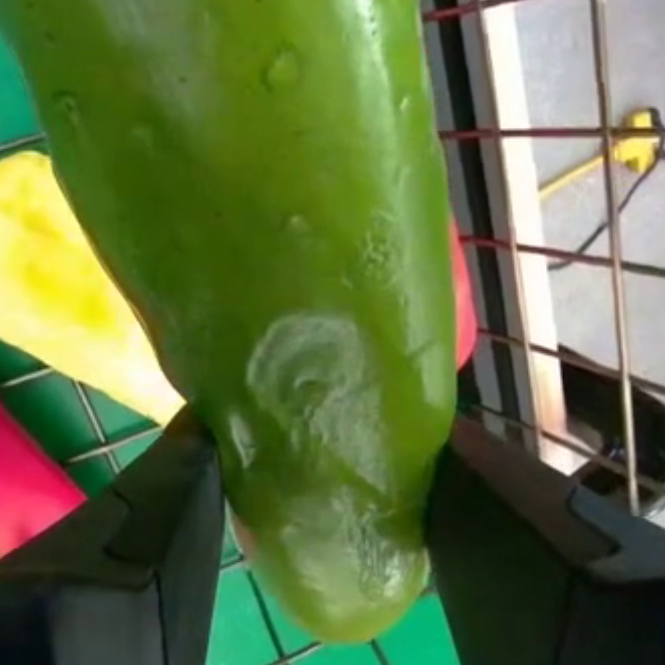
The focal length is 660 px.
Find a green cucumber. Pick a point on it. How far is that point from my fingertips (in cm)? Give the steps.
Where the fingertips would meet: at (337, 438), depth ≈ 10.9 cm
Green cucumber: at (228, 81), depth ≈ 7.3 cm
Ahead = object depth − fingertip depth = 7.3 − 10.9 = -3.6 cm
Right of the fingertips ≈ -1.6 cm
Down from the fingertips ≈ -4.6 cm
Distance = √(ahead² + right² + down²) = √((-3.6)² + (-1.6)² + (-4.6)²) = 6.1 cm
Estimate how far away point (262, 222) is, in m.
0.080
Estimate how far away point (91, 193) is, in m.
0.083
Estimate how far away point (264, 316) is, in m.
0.085
